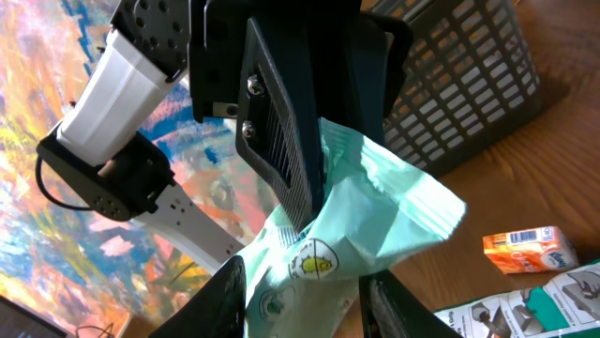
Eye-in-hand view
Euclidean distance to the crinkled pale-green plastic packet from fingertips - 3.9cm
